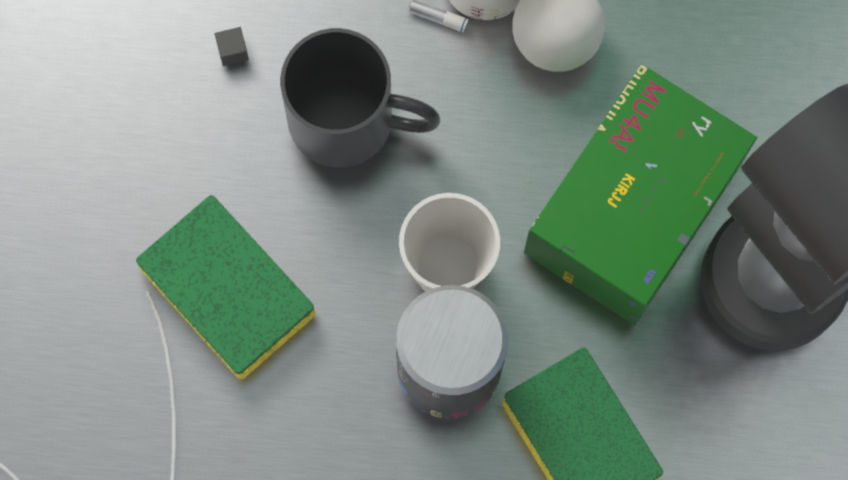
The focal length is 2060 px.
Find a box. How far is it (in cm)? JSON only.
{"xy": [638, 194], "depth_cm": 142.5}
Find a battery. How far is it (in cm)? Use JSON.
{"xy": [438, 15], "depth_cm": 151.7}
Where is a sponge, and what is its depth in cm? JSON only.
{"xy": [226, 286], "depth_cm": 145.1}
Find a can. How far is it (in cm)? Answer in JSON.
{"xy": [450, 350], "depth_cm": 135.7}
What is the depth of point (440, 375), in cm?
135.3
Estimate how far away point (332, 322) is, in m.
1.473
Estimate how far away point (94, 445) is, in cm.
145.1
